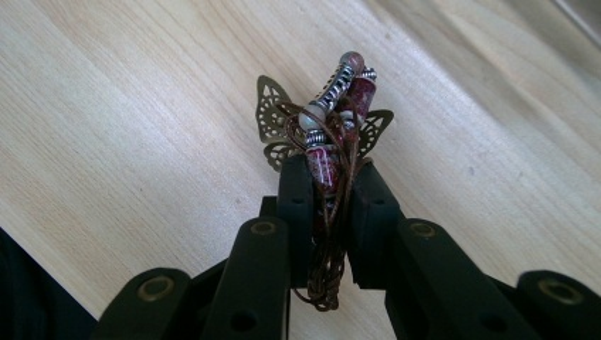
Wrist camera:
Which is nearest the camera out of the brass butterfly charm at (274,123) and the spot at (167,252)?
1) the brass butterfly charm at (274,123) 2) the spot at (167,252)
1
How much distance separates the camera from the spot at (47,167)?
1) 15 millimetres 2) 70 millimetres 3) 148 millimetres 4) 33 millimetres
3
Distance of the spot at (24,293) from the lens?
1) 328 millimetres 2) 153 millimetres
2
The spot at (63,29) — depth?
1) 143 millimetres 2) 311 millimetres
1
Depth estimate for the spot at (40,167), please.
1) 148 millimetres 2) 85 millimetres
1
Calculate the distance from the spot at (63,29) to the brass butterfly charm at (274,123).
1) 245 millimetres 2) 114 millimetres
2
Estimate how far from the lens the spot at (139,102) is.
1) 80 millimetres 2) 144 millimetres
2
